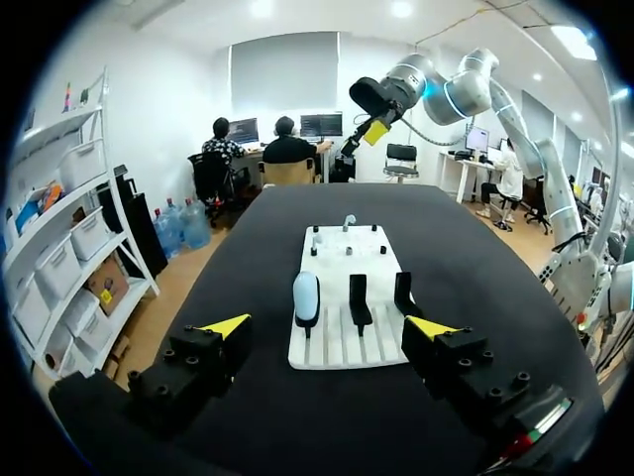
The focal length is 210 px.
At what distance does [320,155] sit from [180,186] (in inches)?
66.40

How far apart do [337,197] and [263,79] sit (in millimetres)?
2702

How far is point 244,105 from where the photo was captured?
7.507 ft

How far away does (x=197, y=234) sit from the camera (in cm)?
168.6

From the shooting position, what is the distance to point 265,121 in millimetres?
2422

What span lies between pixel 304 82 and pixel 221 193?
180.5 centimetres

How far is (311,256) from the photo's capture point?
35.4 cm

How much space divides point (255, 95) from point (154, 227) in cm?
214.2

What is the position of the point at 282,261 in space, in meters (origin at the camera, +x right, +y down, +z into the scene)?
(-0.077, 0.034, 0.359)

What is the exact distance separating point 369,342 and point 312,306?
0.076 meters

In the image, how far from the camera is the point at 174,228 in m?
1.622

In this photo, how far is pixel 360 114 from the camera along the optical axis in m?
2.367

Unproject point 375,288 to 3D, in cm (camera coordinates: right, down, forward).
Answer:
(6.9, 6.5, 28.4)

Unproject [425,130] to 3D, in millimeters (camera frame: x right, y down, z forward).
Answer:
(1344, -1523, 2326)

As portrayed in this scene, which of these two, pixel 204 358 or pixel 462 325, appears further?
pixel 462 325

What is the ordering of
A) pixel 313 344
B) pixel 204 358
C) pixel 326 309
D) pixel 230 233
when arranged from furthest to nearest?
1. pixel 230 233
2. pixel 326 309
3. pixel 313 344
4. pixel 204 358

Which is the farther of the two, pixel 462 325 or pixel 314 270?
pixel 314 270

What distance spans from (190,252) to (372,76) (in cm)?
300.7

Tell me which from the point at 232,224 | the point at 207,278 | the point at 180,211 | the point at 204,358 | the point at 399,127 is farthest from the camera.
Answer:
the point at 399,127

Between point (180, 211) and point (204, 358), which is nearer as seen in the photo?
point (204, 358)

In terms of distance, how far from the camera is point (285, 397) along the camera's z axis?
161mm

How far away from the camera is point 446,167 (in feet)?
7.915

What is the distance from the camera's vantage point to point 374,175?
2772mm
